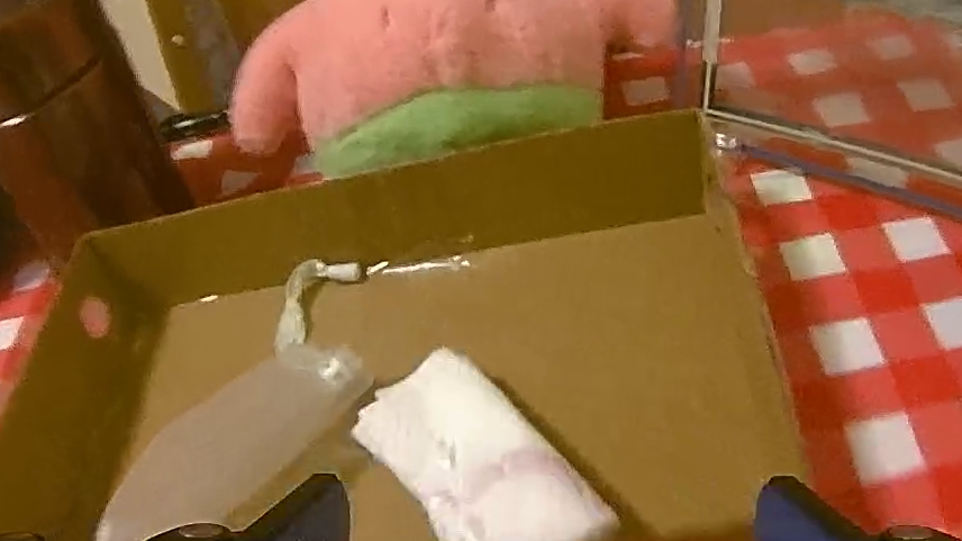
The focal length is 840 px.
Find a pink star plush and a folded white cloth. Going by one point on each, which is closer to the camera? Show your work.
Pink star plush: at (433, 16), depth ≈ 37.5 cm
Folded white cloth: at (489, 457), depth ≈ 31.1 cm
Comparison: 31.1 < 37.5
Closer to the camera: folded white cloth
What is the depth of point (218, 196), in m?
0.523
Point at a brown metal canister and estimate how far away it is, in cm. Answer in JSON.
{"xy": [51, 95], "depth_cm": 39.4}
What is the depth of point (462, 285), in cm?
41.5
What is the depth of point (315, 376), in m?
0.350
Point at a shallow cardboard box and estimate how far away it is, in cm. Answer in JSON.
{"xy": [646, 162], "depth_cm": 39.8}
